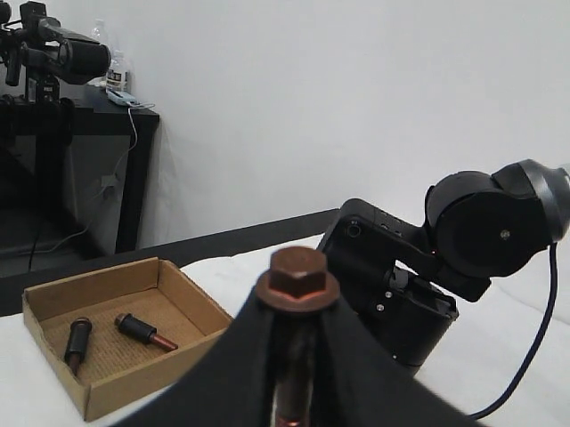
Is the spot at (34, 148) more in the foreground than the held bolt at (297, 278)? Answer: Nope.
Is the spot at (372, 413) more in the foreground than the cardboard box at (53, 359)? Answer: Yep.
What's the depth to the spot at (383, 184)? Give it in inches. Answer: Approximately 32 inches.
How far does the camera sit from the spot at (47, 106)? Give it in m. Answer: Approximately 1.15 metres.
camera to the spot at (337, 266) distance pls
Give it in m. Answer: Approximately 0.31 metres.
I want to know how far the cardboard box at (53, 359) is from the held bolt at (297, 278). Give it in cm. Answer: Approximately 38 centimetres.
